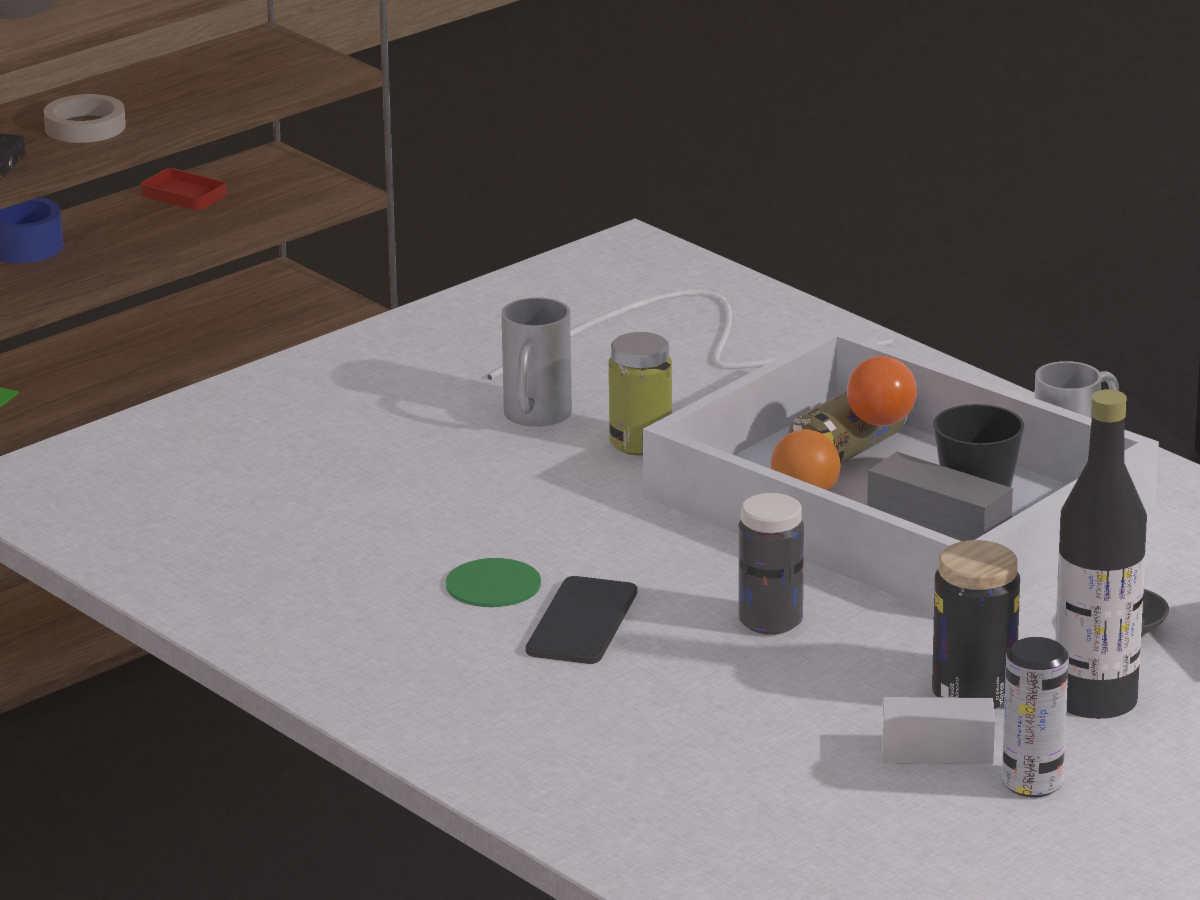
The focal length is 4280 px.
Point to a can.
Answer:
(1035,716)

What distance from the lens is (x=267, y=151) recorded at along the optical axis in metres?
5.66

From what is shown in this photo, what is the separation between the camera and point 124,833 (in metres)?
5.13

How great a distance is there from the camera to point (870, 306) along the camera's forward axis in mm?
6441

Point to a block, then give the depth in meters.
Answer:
(938, 497), 4.091 meters

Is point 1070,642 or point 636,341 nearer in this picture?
point 1070,642

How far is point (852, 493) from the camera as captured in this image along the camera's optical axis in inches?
165.63

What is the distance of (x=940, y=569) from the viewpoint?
3794mm

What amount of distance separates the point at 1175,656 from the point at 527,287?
1.02 m

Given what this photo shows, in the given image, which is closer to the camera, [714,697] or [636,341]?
[714,697]

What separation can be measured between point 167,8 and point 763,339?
105.0 cm

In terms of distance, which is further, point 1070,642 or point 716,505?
point 716,505

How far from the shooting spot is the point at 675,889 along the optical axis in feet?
11.74

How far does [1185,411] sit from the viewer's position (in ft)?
20.05

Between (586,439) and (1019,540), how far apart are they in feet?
1.74

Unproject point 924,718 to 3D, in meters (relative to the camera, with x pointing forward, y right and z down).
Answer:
(3.736, 0.283, 0.234)

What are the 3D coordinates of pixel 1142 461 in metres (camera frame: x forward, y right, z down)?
(4.128, 0.523, 0.011)

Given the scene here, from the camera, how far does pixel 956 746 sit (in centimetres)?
374.4

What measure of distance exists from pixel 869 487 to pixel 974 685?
377 millimetres
